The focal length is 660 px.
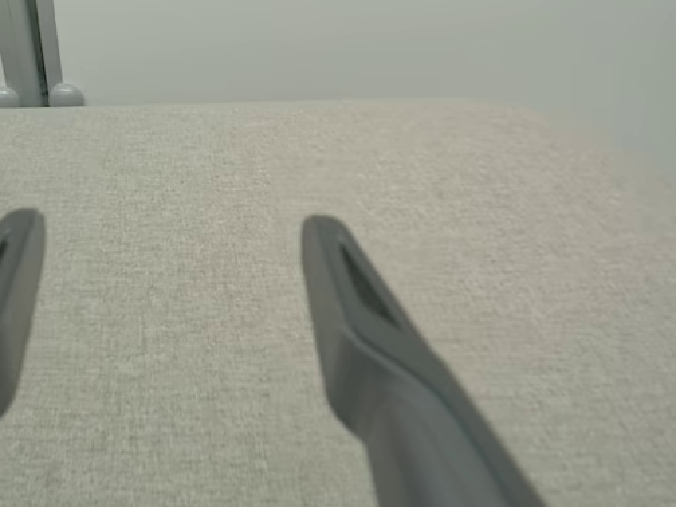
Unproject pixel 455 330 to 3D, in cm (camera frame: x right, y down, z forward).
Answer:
(4.5, 3.0, 28.7)

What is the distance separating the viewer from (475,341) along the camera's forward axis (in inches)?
11.21

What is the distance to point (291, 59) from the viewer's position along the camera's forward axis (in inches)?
27.74

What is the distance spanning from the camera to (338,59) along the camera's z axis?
0.715 meters

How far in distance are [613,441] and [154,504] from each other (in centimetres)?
16.0

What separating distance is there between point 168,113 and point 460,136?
18.5 centimetres

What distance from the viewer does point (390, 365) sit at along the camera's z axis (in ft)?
0.275

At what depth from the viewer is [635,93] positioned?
2.654 ft

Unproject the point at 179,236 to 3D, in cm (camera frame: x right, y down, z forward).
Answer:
(-7.4, -0.8, 30.4)

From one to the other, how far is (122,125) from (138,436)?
0.235 meters

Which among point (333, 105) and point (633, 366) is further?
point (333, 105)

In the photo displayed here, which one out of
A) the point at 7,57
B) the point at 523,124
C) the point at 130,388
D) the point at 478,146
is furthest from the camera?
the point at 7,57

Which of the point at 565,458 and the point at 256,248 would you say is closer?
the point at 565,458

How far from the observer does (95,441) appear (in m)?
0.215

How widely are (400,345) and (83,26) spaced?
0.658 m

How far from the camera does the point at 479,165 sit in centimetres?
39.7

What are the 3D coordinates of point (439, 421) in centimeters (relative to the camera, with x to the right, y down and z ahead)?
(1.0, 1.8, 7.8)

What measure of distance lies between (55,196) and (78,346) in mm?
107

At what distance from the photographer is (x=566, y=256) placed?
339 millimetres

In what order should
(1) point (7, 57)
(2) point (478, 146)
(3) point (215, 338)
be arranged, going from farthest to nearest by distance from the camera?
(1) point (7, 57) > (2) point (478, 146) > (3) point (215, 338)

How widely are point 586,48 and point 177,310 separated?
64.0cm

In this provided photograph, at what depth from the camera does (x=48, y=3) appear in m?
0.612

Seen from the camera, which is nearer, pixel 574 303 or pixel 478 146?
pixel 574 303
